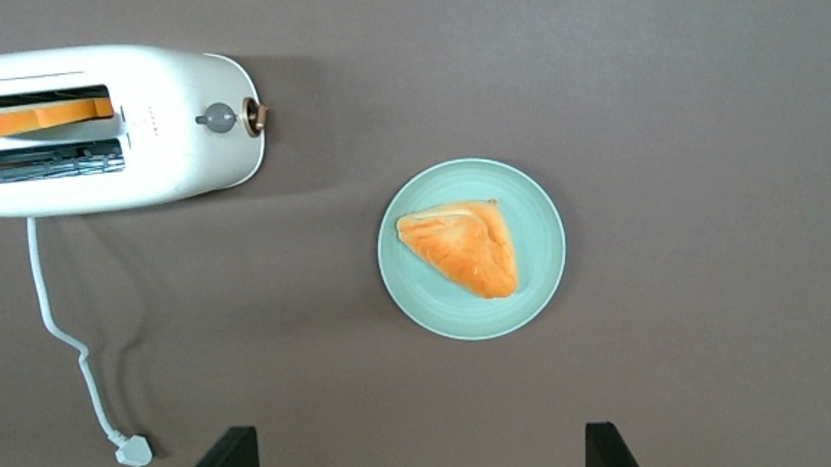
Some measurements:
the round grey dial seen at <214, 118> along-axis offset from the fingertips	30.5 cm.
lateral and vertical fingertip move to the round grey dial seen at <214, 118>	19.1 cm to the left, then 10.5 cm up.
